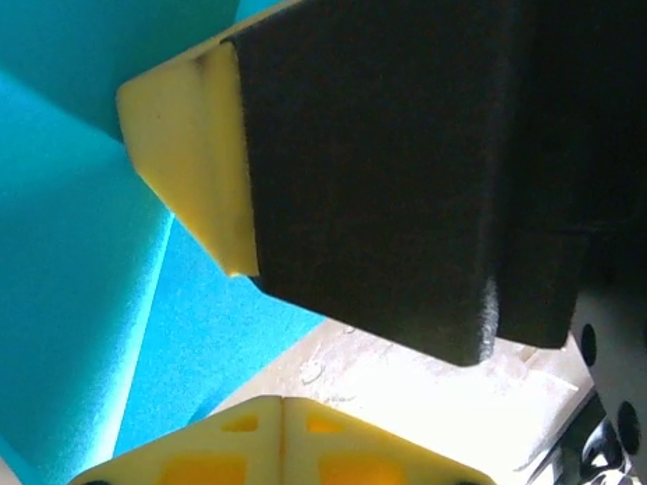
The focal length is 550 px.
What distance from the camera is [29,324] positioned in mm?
96

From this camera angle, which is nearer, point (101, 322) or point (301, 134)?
point (301, 134)

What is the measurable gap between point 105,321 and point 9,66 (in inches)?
1.96

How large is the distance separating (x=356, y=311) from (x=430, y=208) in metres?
0.019

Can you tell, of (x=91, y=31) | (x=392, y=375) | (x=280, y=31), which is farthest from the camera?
(x=392, y=375)

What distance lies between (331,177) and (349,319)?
22mm

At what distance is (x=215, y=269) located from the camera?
12.0cm

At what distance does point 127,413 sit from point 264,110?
80 millimetres

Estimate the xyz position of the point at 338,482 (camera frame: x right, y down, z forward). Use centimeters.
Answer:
(0.2, 3.2, 7.4)

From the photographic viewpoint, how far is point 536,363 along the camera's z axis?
24.7cm

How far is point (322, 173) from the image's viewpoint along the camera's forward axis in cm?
6.8

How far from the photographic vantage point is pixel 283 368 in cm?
14.3

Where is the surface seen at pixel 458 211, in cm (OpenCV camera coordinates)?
(1.6, -0.4, 6.7)

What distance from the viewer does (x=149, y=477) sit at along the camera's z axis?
0.065 meters

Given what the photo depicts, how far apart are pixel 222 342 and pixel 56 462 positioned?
42 mm

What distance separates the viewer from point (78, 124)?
0.092 metres

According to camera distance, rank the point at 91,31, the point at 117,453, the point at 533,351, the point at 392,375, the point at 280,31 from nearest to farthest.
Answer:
1. the point at 280,31
2. the point at 91,31
3. the point at 117,453
4. the point at 392,375
5. the point at 533,351

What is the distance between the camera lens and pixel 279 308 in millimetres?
136

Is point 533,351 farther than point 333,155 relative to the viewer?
Yes

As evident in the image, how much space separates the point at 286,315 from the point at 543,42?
0.306ft

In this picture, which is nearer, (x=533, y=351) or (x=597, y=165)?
(x=597, y=165)

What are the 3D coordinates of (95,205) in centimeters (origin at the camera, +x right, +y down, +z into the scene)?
(-4.2, -0.7, 9.8)

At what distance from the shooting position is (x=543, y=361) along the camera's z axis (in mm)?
251
